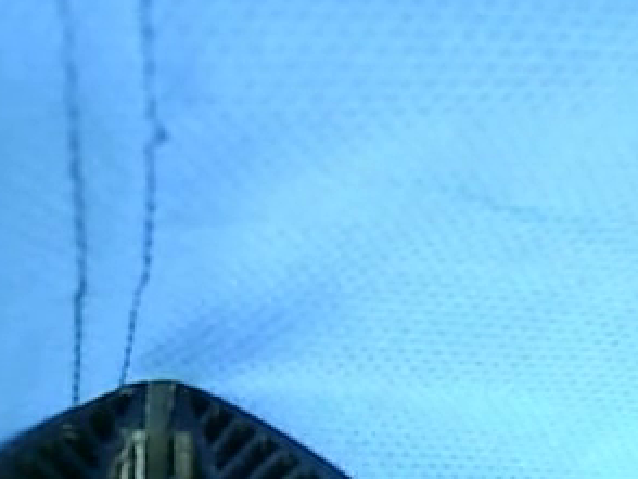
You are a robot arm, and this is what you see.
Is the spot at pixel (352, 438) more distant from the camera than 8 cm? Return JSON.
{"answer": true}
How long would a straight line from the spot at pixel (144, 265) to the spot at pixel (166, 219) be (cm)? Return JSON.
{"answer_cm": 0.6}
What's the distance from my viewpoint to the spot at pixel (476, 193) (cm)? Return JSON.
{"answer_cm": 11.8}
